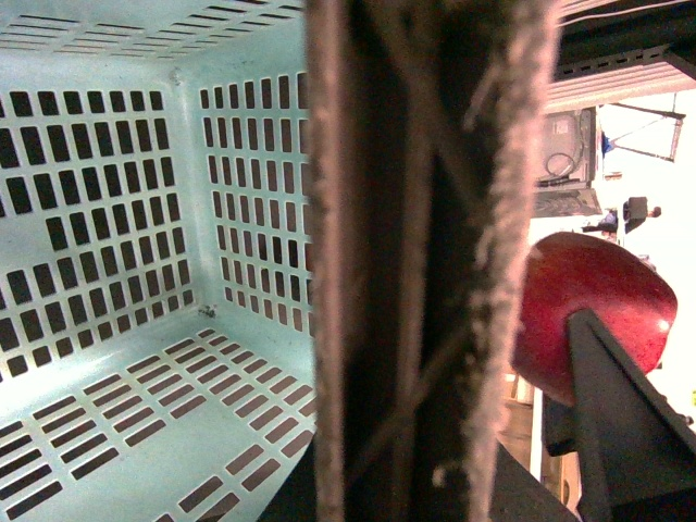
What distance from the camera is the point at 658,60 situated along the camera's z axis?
26.51 inches

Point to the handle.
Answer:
(413, 262)

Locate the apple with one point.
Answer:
[593, 299]

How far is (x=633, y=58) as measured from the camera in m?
0.690
